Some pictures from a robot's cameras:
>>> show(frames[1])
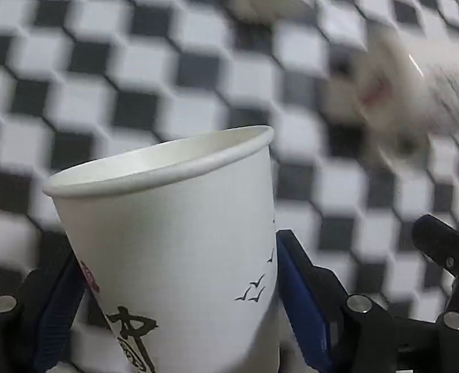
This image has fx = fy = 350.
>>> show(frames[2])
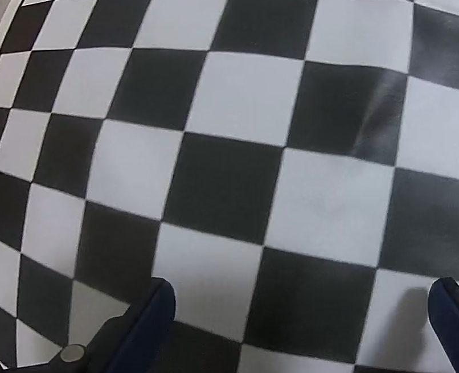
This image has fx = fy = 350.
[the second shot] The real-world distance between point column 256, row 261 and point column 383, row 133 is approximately 2.7 inches.
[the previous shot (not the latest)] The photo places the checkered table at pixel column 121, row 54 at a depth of 10.3 inches.
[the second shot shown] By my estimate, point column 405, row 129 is 4.8 inches from the camera.
